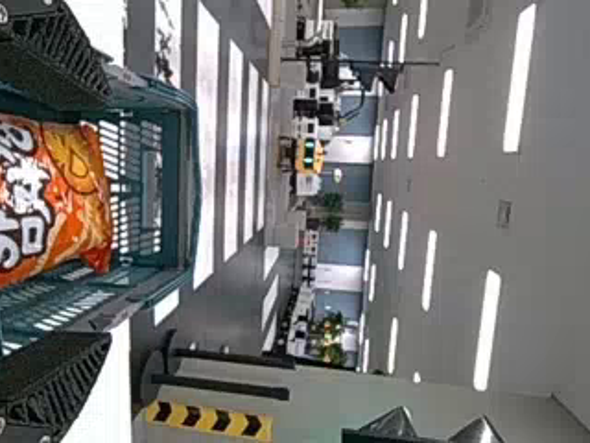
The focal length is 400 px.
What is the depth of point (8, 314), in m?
0.31
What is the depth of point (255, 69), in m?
5.06
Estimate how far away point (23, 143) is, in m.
0.32
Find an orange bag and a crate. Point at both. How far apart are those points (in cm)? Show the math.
Orange bag: pixel (45, 202), depth ≈ 33.4 cm
Crate: pixel (69, 299), depth ≈ 34.4 cm
Difference in the image plane ≈ 8.6 cm
Depth difference = 34.4 − 33.4 = 1.0 cm
Distance = √(difference in the image plane² + depth difference²) = √(8.6² + 1.0²) = 8.7 cm
